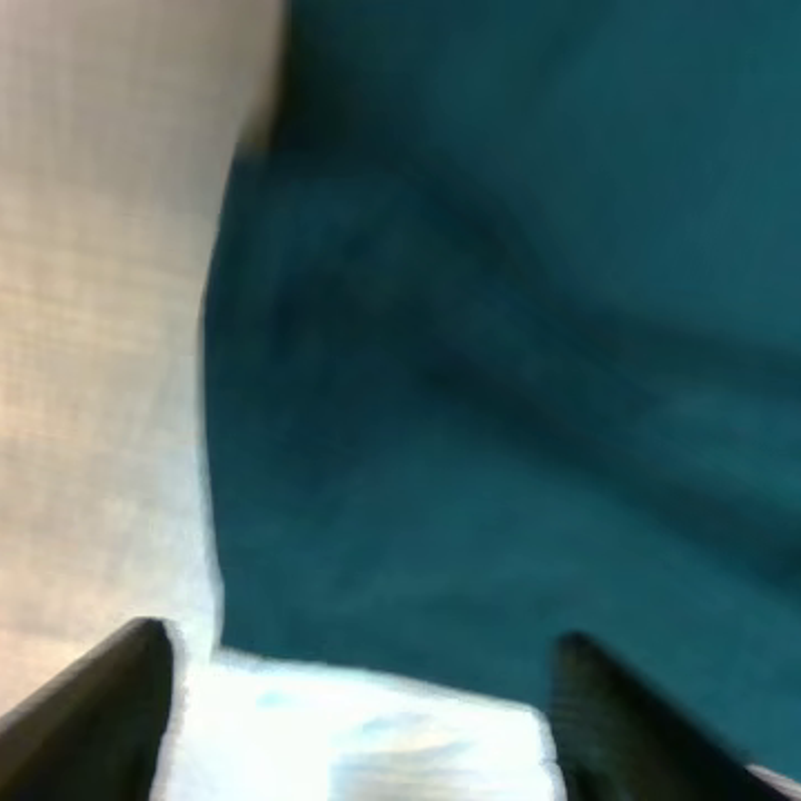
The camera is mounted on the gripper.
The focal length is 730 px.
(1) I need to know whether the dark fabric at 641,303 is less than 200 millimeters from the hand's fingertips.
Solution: yep
